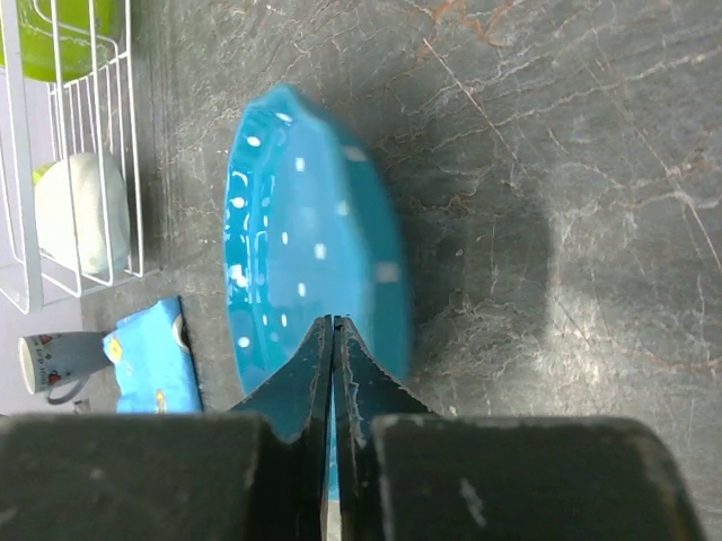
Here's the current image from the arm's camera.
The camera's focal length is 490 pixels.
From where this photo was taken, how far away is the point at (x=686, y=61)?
15.4 cm.

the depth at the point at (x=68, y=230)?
40.6 cm.

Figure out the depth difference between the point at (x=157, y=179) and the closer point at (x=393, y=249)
25.5 cm.

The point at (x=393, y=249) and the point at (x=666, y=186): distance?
9.2 cm.

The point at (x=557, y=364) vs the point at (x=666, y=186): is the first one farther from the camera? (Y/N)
Y.

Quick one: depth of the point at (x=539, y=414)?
19.9 cm.

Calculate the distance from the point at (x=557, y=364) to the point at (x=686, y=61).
11.1 cm.

